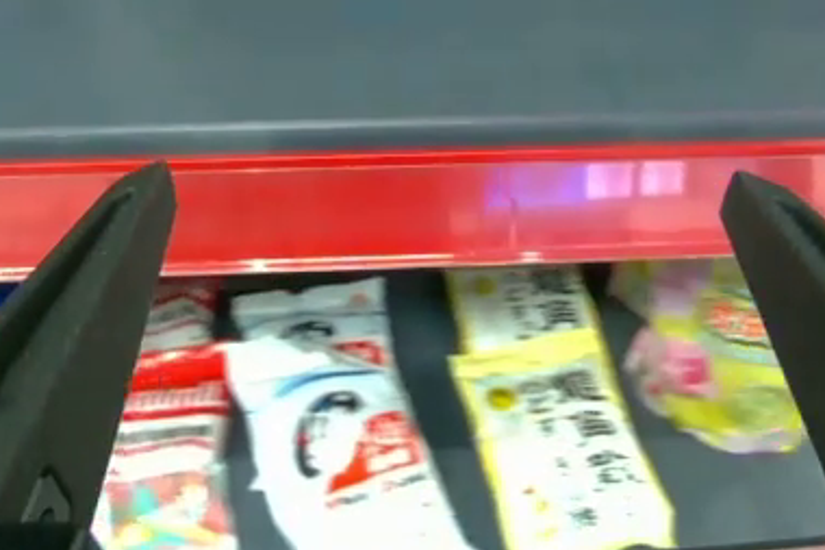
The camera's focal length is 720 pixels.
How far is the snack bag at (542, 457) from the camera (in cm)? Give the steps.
Actual size ≈ 12.1 cm
Endpoints: (487, 474), (630, 431)
Size in pixels = √((630 − 487)² + (474 − 431)²) = 149 px
Distance from the camera = focal length × actual size / size in pixels = 720 × 12.1 / 149 = 58.5 cm
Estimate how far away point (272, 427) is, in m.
0.536
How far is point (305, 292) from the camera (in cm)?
65.2
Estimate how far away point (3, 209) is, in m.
0.222
